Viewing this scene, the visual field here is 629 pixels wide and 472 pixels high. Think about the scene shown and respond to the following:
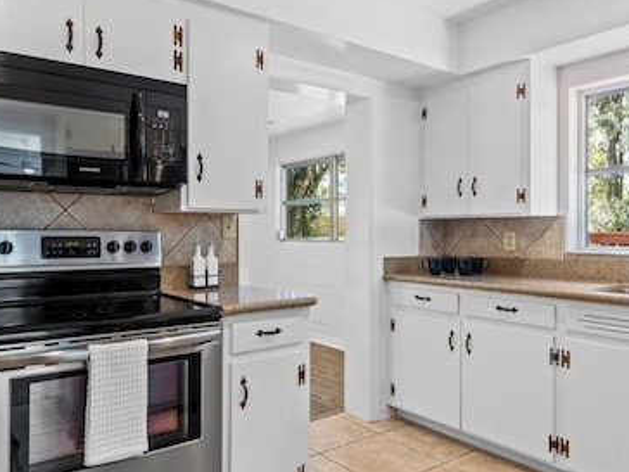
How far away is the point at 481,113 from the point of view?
11.1 feet

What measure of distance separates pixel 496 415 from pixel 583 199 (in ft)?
4.75

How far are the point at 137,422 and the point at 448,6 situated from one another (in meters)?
2.81

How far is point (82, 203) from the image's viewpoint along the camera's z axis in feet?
7.38

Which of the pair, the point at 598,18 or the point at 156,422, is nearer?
the point at 156,422

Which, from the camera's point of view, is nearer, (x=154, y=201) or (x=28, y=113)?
(x=28, y=113)

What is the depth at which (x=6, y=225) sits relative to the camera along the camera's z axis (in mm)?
2048

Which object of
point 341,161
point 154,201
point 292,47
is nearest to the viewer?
point 154,201

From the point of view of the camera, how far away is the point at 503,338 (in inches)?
114

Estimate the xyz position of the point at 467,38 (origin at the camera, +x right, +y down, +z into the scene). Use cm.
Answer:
(95, -124, 338)

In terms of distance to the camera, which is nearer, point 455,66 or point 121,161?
point 121,161

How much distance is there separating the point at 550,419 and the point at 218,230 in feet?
6.29

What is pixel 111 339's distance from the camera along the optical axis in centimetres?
169

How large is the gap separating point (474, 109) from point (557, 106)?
1.63 ft

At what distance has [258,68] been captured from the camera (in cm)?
248

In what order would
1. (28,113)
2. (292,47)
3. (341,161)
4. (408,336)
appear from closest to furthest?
(28,113), (292,47), (408,336), (341,161)

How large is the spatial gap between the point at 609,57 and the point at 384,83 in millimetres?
1298

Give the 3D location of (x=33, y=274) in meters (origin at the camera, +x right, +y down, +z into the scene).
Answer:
(-1.14, 0.15, 2.04)

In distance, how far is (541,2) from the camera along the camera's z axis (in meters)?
2.99

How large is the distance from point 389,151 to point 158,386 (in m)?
2.34

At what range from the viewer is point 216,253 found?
2.68 meters

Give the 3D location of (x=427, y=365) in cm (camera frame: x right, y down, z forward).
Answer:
(69, 80, 330)

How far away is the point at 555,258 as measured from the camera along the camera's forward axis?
3343 mm
